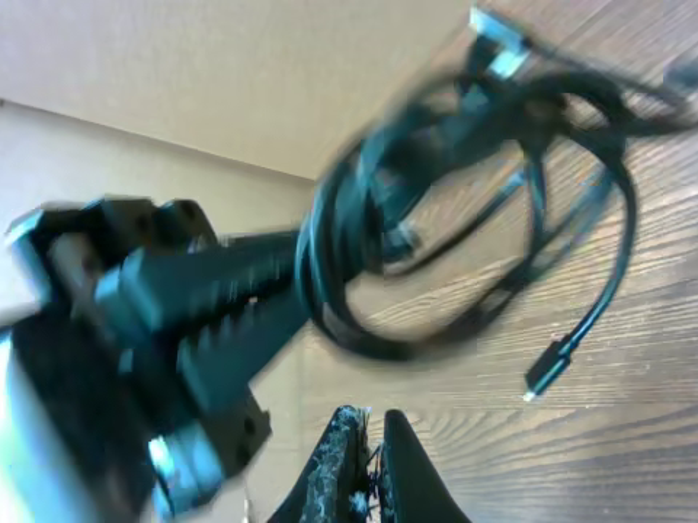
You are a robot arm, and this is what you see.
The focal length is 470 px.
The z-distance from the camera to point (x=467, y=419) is 54.6 cm.
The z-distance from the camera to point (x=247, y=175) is 112.6 cm.
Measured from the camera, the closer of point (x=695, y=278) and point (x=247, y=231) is point (x=695, y=278).
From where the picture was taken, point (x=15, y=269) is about 89.3 cm away.
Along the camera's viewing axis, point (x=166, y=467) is 14.0 cm out.
